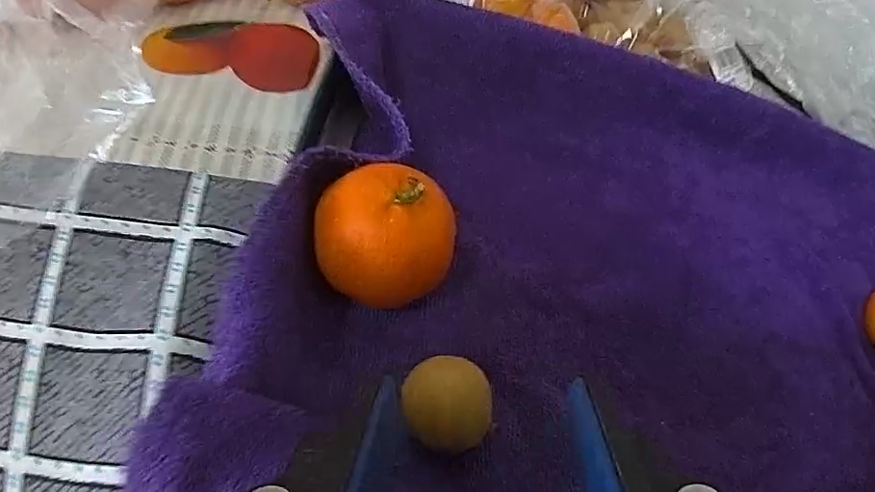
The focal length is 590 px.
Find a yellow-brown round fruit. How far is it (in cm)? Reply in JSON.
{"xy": [446, 396], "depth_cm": 14.5}
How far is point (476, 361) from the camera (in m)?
0.174
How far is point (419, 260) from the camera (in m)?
0.160
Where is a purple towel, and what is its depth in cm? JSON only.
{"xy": [665, 235], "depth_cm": 23.2}
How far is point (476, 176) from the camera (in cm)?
22.2
